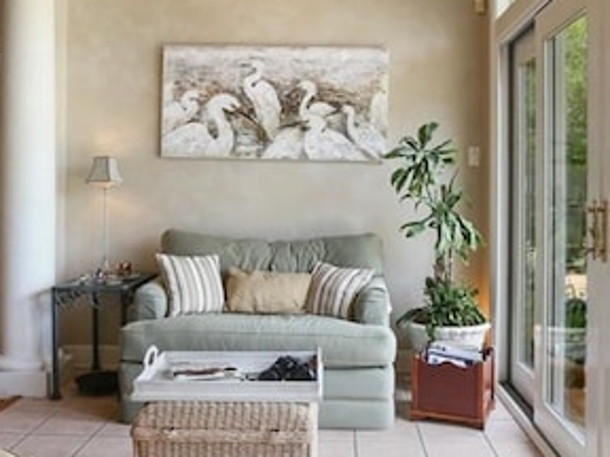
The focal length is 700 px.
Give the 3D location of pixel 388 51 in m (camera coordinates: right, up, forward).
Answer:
(0.56, 1.17, 4.57)

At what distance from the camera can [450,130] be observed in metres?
4.61

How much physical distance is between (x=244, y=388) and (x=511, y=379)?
2.26 meters

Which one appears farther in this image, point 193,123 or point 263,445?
point 193,123

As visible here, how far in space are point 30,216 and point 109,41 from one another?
130 centimetres

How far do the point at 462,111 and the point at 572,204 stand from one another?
1.70 m

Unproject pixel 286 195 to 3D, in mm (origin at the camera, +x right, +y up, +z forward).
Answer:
(-117, 223, 4653)

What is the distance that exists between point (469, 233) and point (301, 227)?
1.14 meters

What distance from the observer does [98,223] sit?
15.5 ft

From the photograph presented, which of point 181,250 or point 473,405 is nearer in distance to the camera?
point 473,405

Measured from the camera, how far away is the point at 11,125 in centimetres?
414

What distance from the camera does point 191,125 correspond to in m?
4.63

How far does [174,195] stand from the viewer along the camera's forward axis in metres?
4.70

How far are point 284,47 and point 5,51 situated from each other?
169 centimetres

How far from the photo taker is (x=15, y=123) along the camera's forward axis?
4.14 m

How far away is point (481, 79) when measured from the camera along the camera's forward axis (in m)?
4.58

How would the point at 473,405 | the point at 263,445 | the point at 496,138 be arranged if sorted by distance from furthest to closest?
the point at 496,138 → the point at 473,405 → the point at 263,445

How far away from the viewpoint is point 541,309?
345 cm

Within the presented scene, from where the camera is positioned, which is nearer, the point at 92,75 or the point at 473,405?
the point at 473,405

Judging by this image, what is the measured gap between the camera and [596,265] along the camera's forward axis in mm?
2615

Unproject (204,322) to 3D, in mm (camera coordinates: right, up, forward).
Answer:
(-530, -496, 3742)

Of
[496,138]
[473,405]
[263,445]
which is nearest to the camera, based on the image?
[263,445]

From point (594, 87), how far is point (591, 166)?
30 cm
